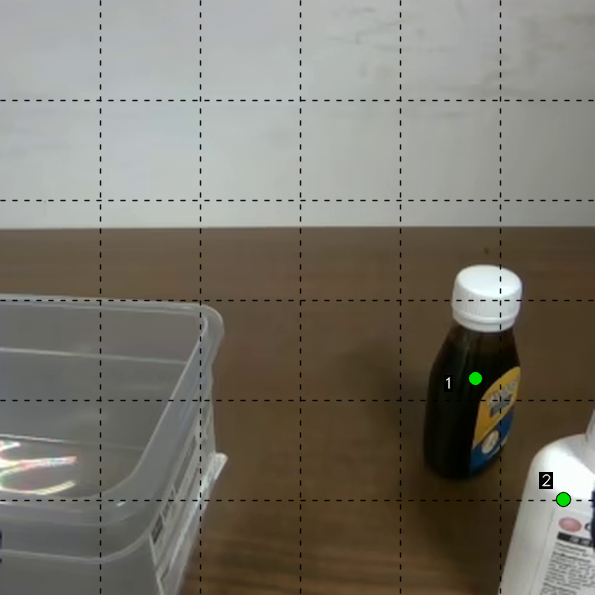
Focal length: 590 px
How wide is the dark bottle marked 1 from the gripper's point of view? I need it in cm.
Around 4.3 cm, I'd say.
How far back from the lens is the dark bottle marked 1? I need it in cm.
28.6 cm from the camera.
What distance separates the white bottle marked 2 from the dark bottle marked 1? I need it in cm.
I get 9.6 cm.
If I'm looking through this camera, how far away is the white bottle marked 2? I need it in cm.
Maybe 19.4 cm.
